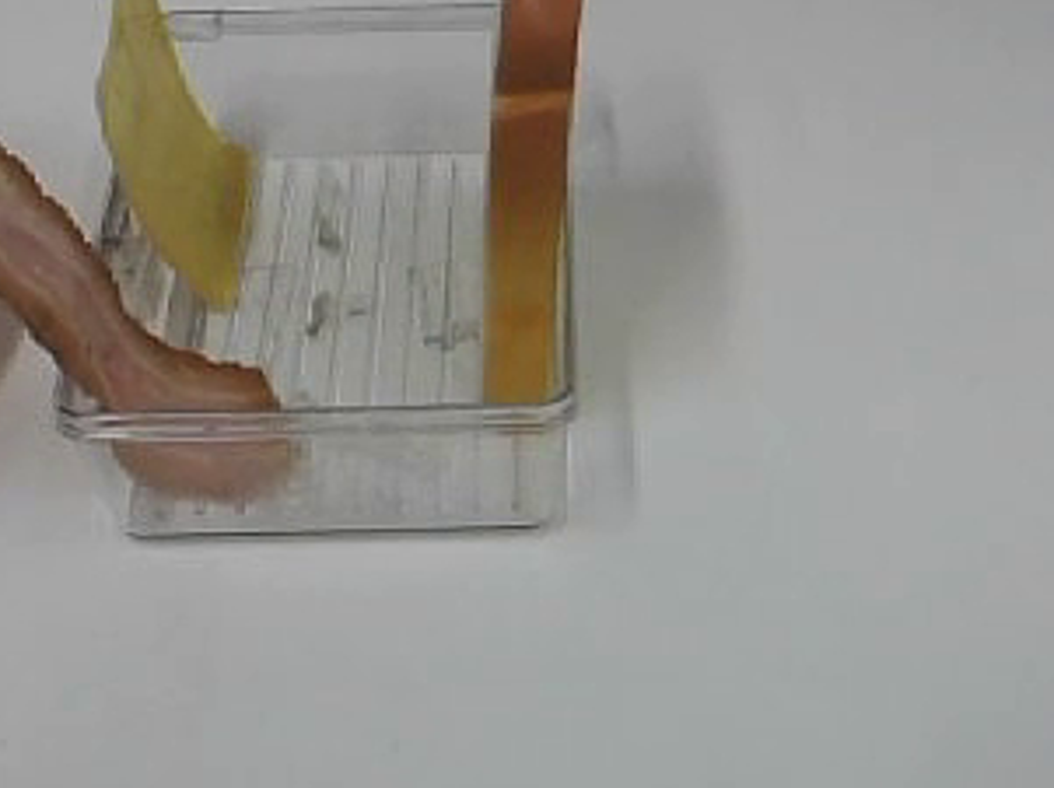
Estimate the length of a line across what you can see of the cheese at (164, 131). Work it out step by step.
Real span ≈ 8.6 cm
Opposite edges: (108, 19), (240, 282)
Span in pixels = √((240 - 108)² + (282 - 19)²) = 294 px
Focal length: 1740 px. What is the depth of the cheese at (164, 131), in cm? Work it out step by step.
Depth = focal length · real span / span in pixels = 1740 · 8.6 / 294 = 50.9 cm
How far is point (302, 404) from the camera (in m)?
0.510
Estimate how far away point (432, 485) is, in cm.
46.1
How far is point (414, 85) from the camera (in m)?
0.572
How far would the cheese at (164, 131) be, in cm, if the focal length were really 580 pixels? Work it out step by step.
Depth = focal length · real span / span in pixels = 580 · 8.6 / 294 = 17.0 cm
